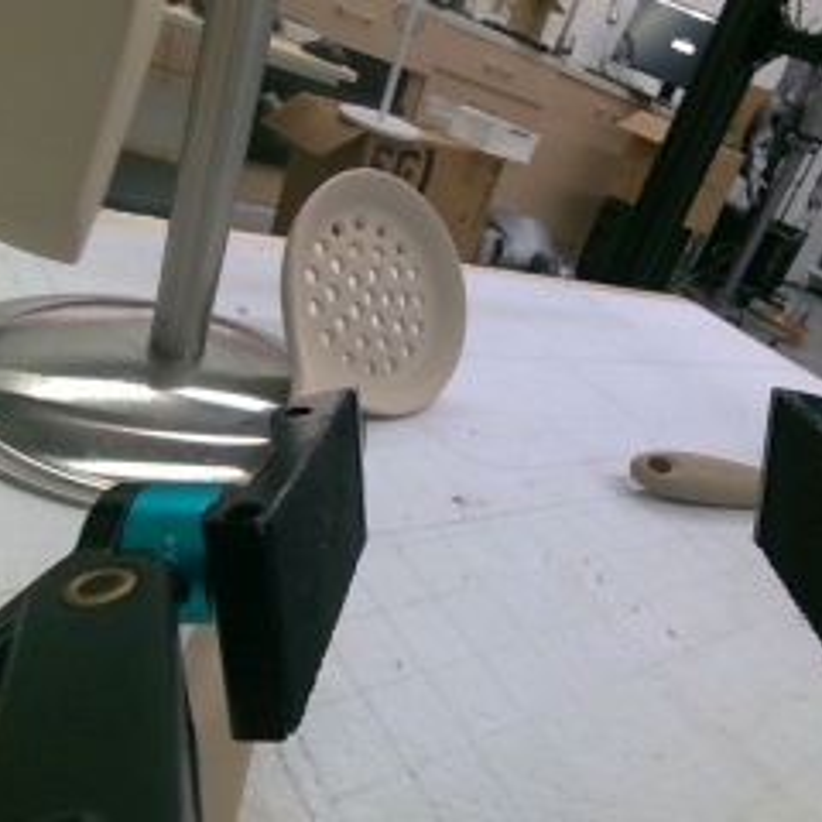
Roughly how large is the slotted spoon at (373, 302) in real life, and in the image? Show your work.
Physical size ≈ 10.2 cm
Edge pixels: (373, 169), (373, 412)
Size in the image = 412 − 169 = 243 px
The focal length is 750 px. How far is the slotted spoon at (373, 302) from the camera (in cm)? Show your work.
Depth = focal length × physical size / size in the image = 750 × 10.2 / 243 = 31.5 cm
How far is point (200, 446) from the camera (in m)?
0.242
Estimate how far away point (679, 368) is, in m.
0.544
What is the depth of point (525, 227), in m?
2.640
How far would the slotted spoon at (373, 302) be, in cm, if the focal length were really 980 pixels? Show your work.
Depth = focal length × physical size / size in the image = 980 × 10.2 / 243 = 41.1 cm
